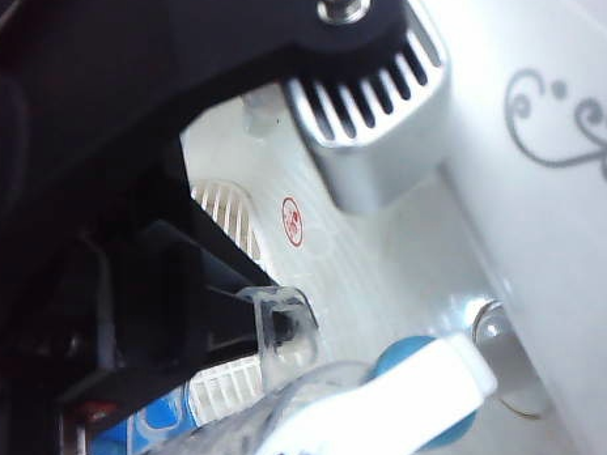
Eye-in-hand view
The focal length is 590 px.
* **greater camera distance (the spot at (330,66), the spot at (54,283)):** spot at (54,283)
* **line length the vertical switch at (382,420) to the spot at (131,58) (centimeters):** 7
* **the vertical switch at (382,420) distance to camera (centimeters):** 11
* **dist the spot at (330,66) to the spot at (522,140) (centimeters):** 4
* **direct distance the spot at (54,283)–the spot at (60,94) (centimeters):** 3
